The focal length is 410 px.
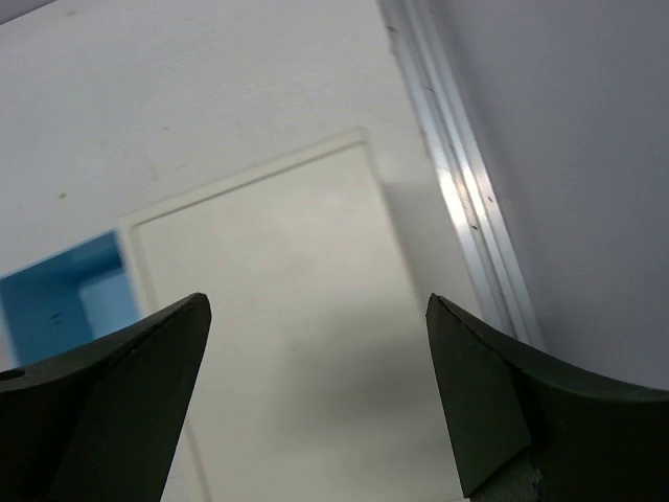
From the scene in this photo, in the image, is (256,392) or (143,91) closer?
(256,392)

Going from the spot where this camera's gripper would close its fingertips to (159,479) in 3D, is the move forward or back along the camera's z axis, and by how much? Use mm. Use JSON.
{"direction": "back", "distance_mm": 42}

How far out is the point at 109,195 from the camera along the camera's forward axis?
0.44 metres

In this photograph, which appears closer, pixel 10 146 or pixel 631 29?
pixel 631 29

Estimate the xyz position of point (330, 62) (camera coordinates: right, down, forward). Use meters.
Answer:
(-0.004, -0.197, 0.412)

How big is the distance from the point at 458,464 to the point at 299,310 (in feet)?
0.48

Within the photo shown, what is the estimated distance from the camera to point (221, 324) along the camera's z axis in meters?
0.25

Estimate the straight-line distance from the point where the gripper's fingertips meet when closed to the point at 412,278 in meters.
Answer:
0.10

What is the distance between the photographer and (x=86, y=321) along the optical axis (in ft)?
1.13

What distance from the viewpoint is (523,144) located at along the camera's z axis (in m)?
0.37

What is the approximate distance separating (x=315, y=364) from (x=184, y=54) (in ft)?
1.22

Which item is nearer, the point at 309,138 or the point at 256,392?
the point at 256,392

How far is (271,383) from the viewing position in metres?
0.25

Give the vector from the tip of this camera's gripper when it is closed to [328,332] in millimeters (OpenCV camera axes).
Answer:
(3, 28, 93)

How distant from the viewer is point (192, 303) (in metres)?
0.13

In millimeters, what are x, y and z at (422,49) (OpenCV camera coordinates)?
(90, -213, 417)

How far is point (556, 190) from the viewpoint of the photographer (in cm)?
36.1

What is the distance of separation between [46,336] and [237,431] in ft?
0.57

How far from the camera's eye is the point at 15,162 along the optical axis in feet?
1.52

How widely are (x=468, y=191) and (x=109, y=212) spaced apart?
1.251 ft

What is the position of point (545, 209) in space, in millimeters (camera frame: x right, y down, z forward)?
(191, -43, 369)

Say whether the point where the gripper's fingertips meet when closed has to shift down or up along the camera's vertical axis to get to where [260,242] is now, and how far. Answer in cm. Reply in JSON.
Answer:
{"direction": "up", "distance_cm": 2.6}

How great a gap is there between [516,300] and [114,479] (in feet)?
1.26

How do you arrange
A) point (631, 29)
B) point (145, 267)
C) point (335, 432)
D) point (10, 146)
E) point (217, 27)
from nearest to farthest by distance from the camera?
point (335, 432) < point (145, 267) < point (631, 29) < point (217, 27) < point (10, 146)

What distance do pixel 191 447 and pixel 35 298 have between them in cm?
17.0

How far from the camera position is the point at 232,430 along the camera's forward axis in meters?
0.25

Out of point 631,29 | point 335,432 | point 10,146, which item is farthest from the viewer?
point 10,146
